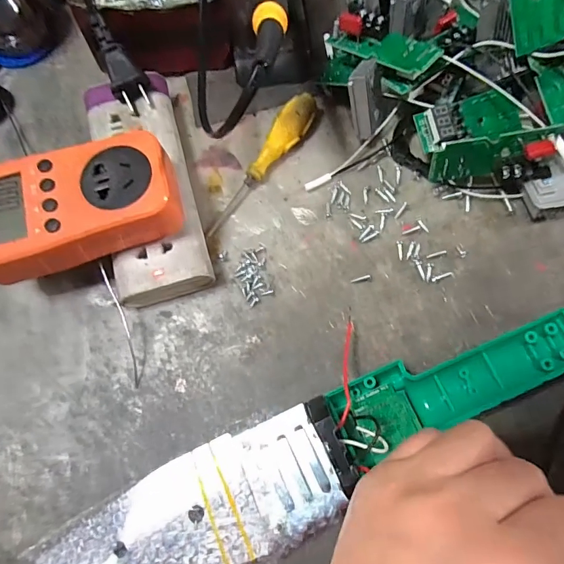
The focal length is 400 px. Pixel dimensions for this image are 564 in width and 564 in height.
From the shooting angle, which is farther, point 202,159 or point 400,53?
point 202,159

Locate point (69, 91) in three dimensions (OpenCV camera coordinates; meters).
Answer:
(-0.176, -0.158, 0.354)

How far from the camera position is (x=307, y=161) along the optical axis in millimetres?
317

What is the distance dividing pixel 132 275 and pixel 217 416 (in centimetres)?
10.6

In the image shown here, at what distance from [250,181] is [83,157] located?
0.110m

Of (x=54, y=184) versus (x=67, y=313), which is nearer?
(x=54, y=184)

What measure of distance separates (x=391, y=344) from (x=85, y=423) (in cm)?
20.7

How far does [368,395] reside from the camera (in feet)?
0.782

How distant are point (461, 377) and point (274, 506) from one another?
130 millimetres

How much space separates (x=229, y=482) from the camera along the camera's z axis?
22.0cm

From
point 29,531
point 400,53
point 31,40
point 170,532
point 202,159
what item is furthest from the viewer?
point 31,40

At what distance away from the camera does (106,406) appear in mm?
266

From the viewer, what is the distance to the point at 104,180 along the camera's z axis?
0.247 metres

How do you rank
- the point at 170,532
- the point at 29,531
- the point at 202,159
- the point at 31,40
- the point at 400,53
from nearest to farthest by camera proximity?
the point at 170,532 → the point at 29,531 → the point at 400,53 → the point at 202,159 → the point at 31,40

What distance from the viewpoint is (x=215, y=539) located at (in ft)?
0.703

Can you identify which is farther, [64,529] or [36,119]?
[36,119]

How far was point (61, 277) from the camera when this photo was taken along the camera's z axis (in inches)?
11.54

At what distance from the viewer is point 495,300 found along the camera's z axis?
27.0 cm

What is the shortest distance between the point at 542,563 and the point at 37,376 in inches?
11.42

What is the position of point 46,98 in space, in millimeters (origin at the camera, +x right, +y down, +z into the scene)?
(-195, -152, 353)

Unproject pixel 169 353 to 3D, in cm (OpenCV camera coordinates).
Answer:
(-7.5, 4.9, 27.4)

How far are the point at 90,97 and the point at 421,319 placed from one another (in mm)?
295

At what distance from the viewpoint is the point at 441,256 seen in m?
0.282
